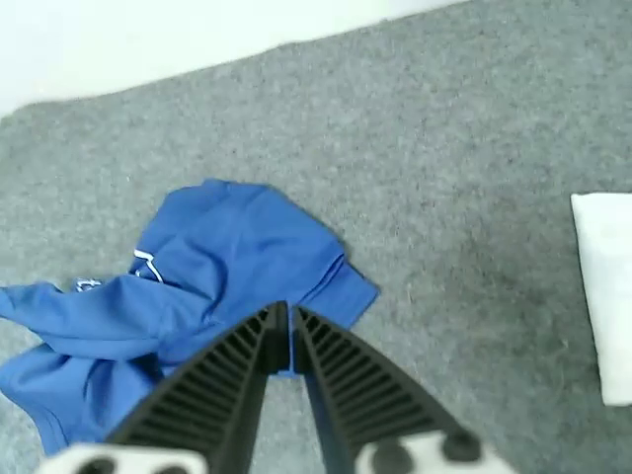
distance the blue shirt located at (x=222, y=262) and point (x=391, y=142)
about 0.185 m
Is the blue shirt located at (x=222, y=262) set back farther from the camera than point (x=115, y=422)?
yes
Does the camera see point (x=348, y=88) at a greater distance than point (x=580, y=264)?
yes
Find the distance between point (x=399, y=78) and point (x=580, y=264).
about 0.233 m
